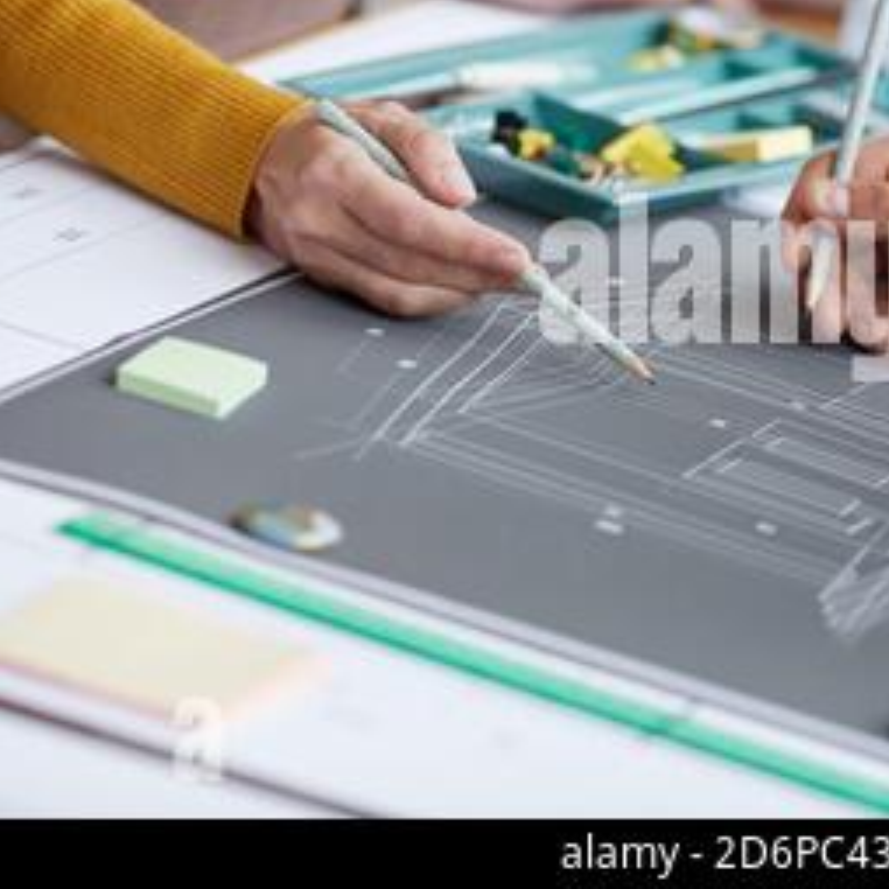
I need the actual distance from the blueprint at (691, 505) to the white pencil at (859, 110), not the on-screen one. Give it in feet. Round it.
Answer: 1 ft.
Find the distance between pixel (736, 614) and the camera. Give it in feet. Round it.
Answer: 5 ft.
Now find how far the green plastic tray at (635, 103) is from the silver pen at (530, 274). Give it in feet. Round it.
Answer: 1 ft.
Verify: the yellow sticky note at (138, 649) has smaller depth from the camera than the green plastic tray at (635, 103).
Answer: Yep.
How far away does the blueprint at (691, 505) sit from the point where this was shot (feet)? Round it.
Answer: 5 ft.
